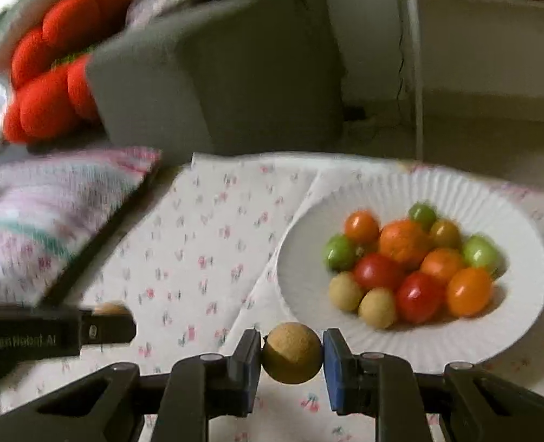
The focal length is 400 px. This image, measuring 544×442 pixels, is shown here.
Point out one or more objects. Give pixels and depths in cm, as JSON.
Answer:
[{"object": "matching round tan fruit", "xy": [292, 353], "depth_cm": 12.5}]

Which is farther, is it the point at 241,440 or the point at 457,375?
the point at 241,440

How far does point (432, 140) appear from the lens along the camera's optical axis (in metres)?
1.113

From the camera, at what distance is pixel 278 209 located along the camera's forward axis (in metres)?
0.426

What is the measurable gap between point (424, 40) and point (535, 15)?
37.5cm

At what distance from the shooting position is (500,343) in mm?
204

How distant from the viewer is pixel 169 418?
0.066m

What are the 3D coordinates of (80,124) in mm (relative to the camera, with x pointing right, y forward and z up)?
(-331, 628, 169)

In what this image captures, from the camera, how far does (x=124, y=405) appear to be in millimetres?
74

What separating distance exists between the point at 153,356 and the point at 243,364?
236 mm

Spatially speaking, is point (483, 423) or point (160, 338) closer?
point (483, 423)

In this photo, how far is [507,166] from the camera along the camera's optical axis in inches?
37.68

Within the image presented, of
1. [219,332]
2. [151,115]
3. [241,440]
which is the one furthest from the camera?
[151,115]

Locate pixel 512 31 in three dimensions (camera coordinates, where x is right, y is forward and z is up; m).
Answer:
(0.720, 0.968, 0.595)

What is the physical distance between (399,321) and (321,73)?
2.553ft

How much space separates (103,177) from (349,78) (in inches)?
36.99

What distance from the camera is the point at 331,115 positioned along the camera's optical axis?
3.482 feet

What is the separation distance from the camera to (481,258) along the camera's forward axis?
262 mm
